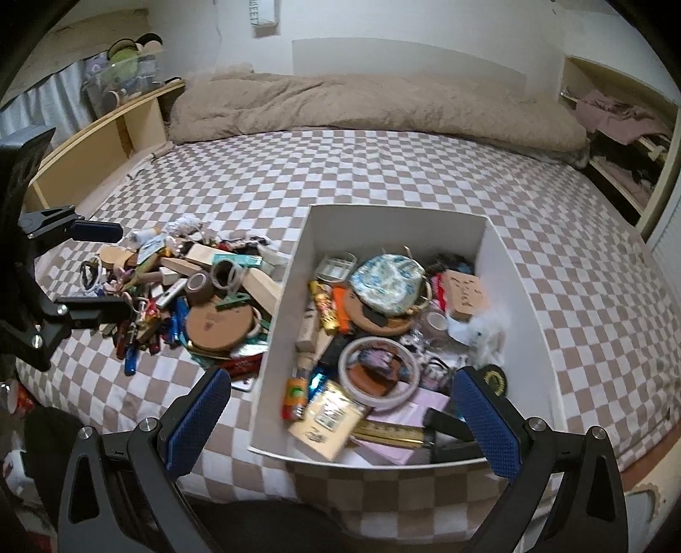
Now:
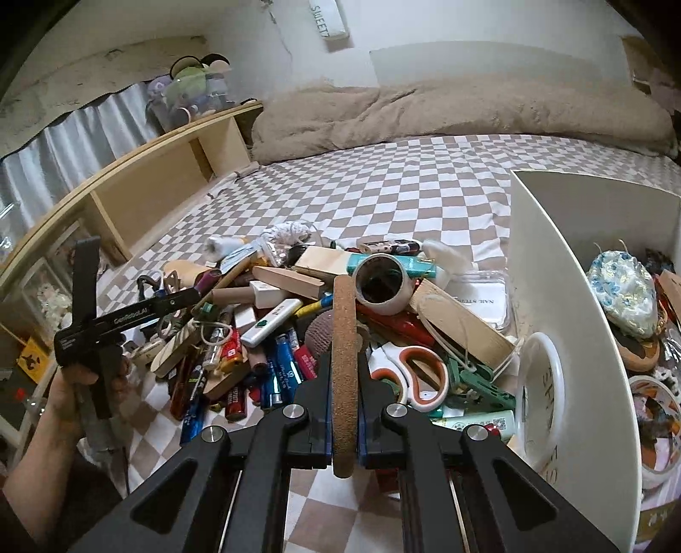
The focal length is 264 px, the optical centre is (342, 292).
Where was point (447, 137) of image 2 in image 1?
[338, 131]
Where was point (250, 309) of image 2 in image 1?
[160, 285]
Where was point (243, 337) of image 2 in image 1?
[156, 302]
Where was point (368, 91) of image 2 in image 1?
[280, 81]
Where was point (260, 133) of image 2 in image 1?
[178, 114]
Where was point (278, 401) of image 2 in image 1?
[176, 338]
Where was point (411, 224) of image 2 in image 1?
[269, 221]
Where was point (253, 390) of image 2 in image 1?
[163, 335]
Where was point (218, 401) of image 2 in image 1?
[145, 344]
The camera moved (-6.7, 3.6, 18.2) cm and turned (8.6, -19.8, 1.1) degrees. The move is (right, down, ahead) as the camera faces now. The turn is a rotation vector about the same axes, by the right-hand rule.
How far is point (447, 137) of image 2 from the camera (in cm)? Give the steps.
Same point in image 1: (338, 131)
Lens distortion: too large to triangulate
Depth: about 71.6 cm
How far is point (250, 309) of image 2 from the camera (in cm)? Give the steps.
Same point in image 1: (160, 285)
Lens distortion: too large to triangulate
Depth: about 25.8 cm
